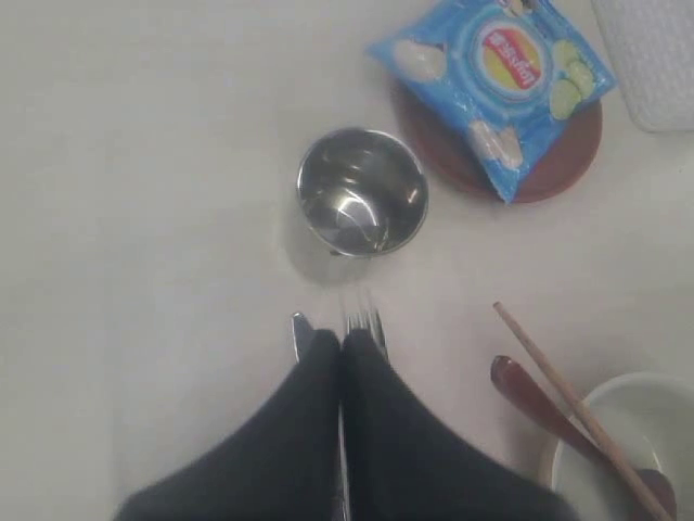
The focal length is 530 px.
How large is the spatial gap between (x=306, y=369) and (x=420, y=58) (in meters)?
0.291

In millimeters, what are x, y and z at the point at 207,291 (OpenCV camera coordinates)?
(-81, 32, 313)

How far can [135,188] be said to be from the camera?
0.323 meters

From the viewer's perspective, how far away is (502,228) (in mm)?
365

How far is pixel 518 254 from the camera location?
361mm

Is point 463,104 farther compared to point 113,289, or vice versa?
point 463,104

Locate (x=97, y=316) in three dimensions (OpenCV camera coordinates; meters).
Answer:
(-0.137, 0.044, 0.297)

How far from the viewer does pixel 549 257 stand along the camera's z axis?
0.366 m

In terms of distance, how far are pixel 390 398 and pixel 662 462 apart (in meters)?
0.340

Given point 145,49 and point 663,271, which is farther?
point 663,271

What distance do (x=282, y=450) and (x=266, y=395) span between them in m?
0.246

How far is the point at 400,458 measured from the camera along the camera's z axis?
6.5 centimetres

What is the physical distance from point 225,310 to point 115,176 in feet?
0.344

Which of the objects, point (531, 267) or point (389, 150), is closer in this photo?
point (389, 150)

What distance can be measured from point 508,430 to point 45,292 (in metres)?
0.278

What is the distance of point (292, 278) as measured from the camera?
12.80 inches

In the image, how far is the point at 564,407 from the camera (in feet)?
1.103

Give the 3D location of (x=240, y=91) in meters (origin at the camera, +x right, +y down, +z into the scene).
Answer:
(-0.070, -0.096, 0.356)

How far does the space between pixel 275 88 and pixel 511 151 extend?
6.38 inches

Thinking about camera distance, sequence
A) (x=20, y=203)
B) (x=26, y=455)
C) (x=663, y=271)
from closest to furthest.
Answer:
(x=26, y=455), (x=20, y=203), (x=663, y=271)

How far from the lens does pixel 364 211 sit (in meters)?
0.334

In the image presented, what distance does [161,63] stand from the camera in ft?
1.149

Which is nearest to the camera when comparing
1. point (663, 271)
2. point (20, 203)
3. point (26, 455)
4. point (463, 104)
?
point (26, 455)
